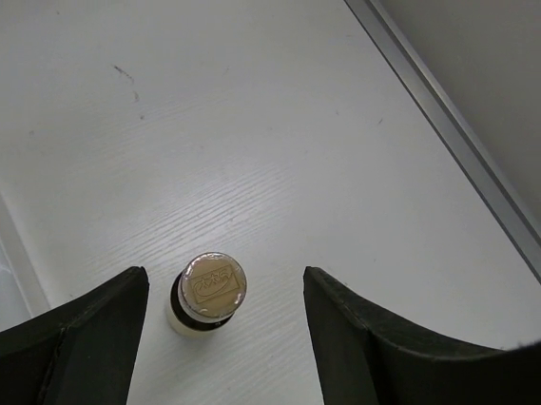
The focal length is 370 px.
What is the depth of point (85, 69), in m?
0.335
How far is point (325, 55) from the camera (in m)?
0.385
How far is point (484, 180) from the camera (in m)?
0.386
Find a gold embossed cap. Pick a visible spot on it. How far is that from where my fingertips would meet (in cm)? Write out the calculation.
Where the fingertips would meet: pixel (224, 274), depth ≈ 14.9 cm
Gold embossed cap: pixel (212, 289), depth ≈ 15.1 cm
Forward = object depth - fingertip depth = 15.1 - 14.9 = 0.2 cm
Right of the fingertips ≈ -0.5 cm
Down from the fingertips ≈ 0.6 cm
Total distance = sqrt(forward^2 + right^2 + down^2) = sqrt(0.2^2 + (-0.5)^2 + 0.6^2) = 0.8 cm
